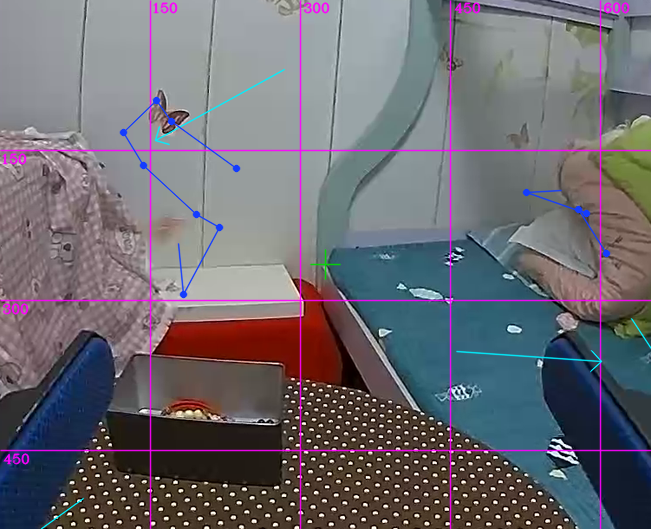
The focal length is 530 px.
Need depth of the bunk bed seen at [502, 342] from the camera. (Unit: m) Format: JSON {"estimate_m": 1.24}
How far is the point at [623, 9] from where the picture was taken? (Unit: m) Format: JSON {"estimate_m": 1.71}
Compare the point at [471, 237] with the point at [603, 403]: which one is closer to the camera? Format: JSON {"estimate": "point at [603, 403]"}
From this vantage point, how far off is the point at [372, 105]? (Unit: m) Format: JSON {"estimate_m": 1.66}
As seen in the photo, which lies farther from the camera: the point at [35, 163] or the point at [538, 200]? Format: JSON {"estimate": "point at [538, 200]"}
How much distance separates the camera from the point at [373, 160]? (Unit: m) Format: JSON {"estimate_m": 1.71}
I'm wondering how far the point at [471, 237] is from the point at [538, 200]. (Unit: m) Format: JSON {"estimate_m": 0.32}
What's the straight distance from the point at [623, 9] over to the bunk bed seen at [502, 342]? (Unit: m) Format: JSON {"estimate_m": 1.47}
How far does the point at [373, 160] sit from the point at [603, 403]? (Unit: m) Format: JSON {"estimate_m": 1.66}
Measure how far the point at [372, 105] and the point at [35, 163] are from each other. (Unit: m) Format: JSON {"estimate_m": 1.05}
